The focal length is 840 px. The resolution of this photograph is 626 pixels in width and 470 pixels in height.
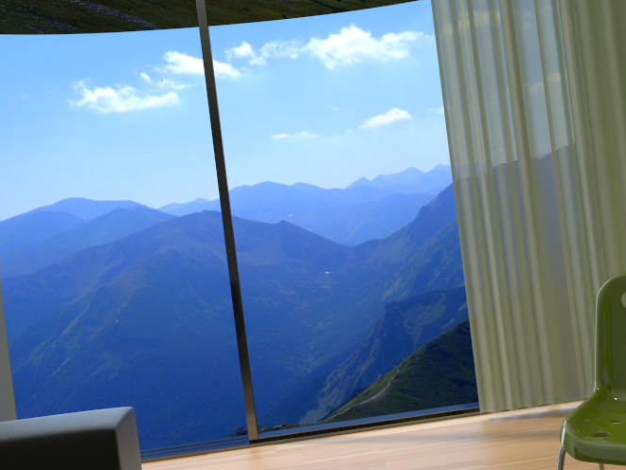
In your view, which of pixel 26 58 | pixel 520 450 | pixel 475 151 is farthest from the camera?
pixel 26 58

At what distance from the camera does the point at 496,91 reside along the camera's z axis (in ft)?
13.0

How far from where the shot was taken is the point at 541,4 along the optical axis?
4.03 metres

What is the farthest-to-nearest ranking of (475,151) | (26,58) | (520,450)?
(26,58), (475,151), (520,450)

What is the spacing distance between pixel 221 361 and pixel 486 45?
22.6ft

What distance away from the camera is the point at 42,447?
1.69 m

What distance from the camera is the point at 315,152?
10.3 meters

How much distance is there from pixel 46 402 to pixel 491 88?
727 centimetres

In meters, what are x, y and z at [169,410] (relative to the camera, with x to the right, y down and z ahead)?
(-1.71, 2.09, 10.04)

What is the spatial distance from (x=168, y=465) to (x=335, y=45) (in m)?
7.30

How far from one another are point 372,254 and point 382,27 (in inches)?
109

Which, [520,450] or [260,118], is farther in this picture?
[260,118]

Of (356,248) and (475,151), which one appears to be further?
(356,248)

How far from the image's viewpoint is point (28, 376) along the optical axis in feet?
31.2

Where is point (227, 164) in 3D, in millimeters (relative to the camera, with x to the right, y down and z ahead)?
(-1028, -853, 10218)

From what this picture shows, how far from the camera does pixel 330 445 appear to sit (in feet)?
12.6

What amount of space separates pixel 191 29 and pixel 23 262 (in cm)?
337

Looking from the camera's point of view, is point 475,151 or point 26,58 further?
point 26,58

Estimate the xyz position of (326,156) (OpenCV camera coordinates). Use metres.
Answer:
(0.16, -0.95, 10.27)

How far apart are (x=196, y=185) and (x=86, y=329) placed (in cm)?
211

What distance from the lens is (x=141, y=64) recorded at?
33.1 feet

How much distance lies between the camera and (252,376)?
10198 mm

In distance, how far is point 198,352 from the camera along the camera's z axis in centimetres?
1012
